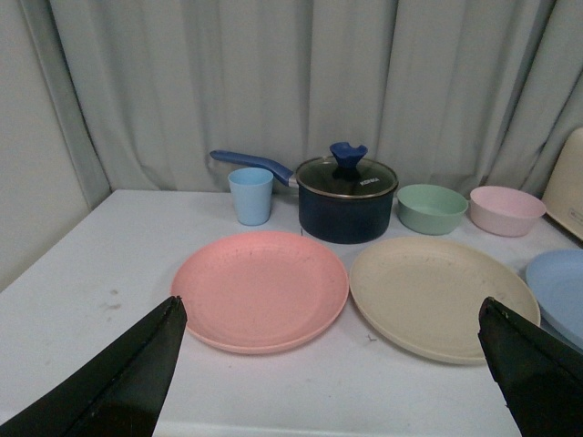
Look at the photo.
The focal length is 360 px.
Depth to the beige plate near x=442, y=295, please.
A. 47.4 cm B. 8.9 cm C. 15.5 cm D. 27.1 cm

A. 47.4 cm

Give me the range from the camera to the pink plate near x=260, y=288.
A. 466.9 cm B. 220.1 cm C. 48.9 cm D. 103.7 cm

C. 48.9 cm

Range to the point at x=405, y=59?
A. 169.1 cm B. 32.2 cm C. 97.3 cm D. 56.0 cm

D. 56.0 cm

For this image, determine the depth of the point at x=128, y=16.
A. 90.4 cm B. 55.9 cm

B. 55.9 cm

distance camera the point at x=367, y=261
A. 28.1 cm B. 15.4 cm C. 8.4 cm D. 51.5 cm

D. 51.5 cm

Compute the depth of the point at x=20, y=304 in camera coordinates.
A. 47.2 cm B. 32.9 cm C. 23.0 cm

A. 47.2 cm

